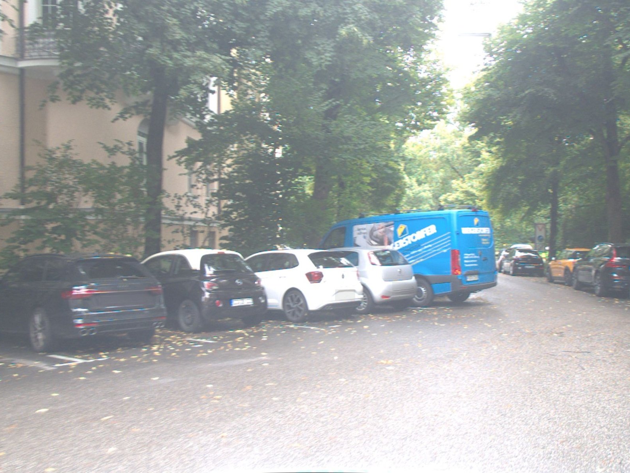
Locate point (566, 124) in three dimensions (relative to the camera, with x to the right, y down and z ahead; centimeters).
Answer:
(1250, -530, 3157)

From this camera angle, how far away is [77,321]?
28.8 ft

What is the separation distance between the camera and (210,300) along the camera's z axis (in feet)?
36.7

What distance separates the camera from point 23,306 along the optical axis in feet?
32.1

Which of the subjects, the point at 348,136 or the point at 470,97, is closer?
the point at 348,136

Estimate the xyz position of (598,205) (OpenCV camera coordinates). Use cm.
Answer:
(1496, -157, 3361)

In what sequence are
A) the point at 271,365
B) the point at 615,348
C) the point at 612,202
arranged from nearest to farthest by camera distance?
the point at 271,365 < the point at 615,348 < the point at 612,202

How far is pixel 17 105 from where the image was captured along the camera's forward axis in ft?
61.4

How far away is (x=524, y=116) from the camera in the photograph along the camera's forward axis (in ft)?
92.1

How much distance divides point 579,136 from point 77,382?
1039 inches

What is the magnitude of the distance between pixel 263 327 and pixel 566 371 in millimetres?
5885

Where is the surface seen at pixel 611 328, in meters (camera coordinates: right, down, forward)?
(5.61, 1.65, 12.07)

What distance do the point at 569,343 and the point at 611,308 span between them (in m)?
7.06

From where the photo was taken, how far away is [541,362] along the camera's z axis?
8.47 m

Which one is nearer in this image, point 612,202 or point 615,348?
point 615,348

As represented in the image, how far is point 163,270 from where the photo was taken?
9535 millimetres

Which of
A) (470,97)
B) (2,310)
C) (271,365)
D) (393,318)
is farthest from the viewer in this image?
(470,97)

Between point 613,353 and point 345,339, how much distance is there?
3.93 metres

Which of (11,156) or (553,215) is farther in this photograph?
(553,215)

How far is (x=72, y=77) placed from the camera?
15117mm

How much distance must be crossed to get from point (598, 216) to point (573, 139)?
6860 mm

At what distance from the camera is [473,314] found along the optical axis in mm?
13997

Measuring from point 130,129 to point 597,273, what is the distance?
1590 cm
